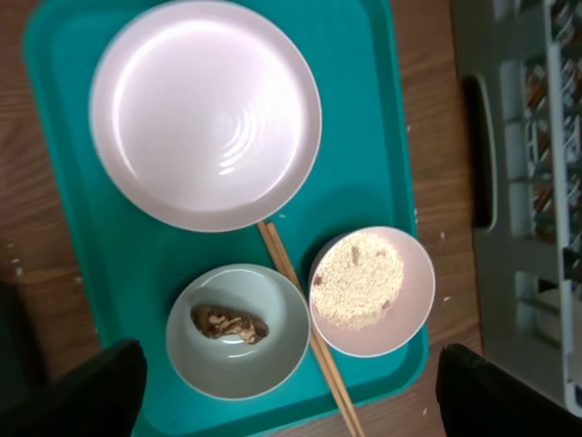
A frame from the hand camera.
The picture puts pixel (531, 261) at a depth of 0.348m.
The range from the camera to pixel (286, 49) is 0.331m.
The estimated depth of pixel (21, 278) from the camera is 0.335m.
